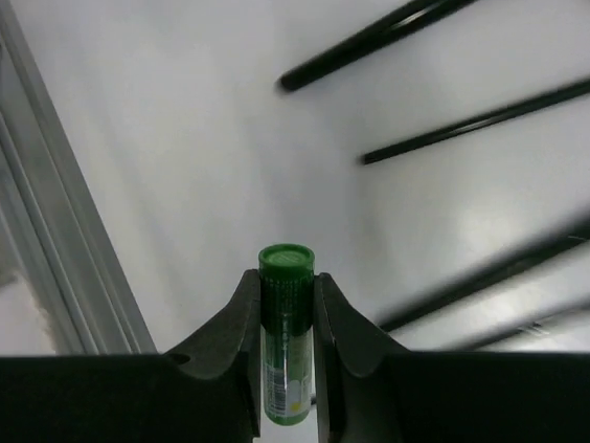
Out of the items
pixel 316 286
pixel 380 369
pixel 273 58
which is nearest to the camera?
pixel 380 369

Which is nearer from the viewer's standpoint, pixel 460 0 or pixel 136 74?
pixel 460 0

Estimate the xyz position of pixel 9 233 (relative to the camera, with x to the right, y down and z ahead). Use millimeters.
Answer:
(-210, 9, 301)

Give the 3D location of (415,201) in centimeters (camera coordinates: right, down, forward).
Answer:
(6.4, -1.1, 21.9)

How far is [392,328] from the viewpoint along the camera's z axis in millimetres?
223

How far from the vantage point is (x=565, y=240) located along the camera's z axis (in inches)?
7.75

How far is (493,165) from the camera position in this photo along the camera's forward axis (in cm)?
20.6

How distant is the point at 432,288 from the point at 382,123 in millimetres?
93

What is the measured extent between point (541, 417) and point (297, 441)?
0.813 feet

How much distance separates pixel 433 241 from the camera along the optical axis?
217 mm

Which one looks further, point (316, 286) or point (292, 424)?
point (292, 424)

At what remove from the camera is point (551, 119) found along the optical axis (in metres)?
0.197

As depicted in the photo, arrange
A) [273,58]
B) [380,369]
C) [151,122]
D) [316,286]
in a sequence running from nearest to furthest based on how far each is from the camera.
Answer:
[380,369]
[316,286]
[273,58]
[151,122]

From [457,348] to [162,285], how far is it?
185 mm

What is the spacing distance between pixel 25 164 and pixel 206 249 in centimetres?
15.6

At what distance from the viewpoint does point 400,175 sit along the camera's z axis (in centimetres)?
22.1

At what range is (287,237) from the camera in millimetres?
243

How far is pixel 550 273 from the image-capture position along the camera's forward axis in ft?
0.656

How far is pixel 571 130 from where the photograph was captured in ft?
0.639

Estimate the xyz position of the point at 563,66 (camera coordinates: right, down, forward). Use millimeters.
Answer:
(129, -74, 195)

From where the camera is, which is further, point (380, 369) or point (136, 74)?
point (136, 74)

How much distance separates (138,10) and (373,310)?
0.243m

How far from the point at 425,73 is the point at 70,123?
9.52 inches
